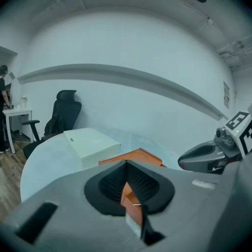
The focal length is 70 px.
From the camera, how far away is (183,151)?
3.599 ft

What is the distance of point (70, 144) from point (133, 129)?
76.6 cm

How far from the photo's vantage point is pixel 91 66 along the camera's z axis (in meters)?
0.705

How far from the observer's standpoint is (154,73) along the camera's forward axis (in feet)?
2.339

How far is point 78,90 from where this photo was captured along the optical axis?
841 millimetres

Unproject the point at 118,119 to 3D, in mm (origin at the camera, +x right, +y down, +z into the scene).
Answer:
(-97, -86, 942)

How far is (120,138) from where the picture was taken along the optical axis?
69.2cm

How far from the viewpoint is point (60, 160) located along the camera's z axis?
0.247m

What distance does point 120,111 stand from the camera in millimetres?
927

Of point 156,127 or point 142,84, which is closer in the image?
point 142,84

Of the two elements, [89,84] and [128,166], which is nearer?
[128,166]

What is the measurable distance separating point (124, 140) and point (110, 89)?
2.156 feet

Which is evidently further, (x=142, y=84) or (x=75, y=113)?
(x=142, y=84)

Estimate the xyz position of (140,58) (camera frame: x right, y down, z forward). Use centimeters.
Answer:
(17.9, -77.6, 66.7)

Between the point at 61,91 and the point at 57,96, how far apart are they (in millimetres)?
88

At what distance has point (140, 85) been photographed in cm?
88.1

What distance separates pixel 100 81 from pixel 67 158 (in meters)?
0.927
